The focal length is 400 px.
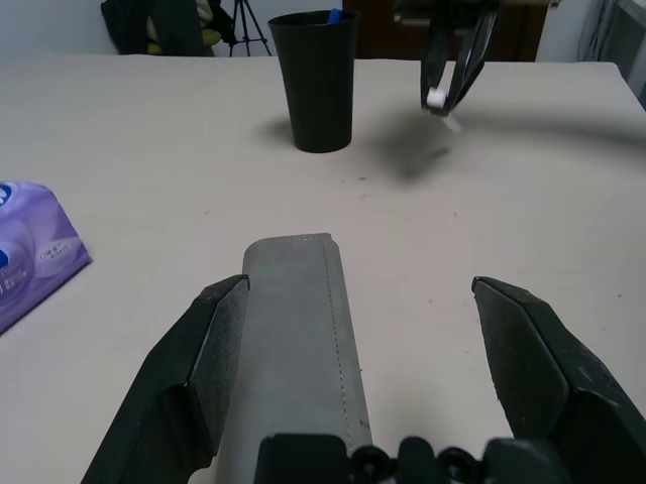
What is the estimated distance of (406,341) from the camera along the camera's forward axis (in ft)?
0.68

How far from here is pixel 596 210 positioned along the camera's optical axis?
0.28m

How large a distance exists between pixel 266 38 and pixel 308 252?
8.059ft

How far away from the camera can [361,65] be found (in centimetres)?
66.3

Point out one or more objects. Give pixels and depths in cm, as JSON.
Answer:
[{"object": "case", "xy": [298, 332], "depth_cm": 18.5}]

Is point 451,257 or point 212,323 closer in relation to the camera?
point 212,323

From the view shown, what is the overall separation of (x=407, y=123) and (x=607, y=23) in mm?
1870

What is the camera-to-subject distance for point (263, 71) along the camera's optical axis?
2.237ft

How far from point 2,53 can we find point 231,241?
56.97 inches

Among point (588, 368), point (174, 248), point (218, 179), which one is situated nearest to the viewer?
point (588, 368)

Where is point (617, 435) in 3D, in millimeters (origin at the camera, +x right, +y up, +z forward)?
(48, -32, 65)

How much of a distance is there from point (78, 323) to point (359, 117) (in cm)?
35.9

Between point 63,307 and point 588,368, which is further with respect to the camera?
point 63,307

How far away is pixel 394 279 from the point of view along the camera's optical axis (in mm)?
245

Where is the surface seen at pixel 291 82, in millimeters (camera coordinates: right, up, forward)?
(-29, 146, 360)

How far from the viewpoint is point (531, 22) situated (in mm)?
1797

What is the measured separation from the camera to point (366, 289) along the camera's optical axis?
239mm

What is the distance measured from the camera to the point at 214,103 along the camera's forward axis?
557 mm
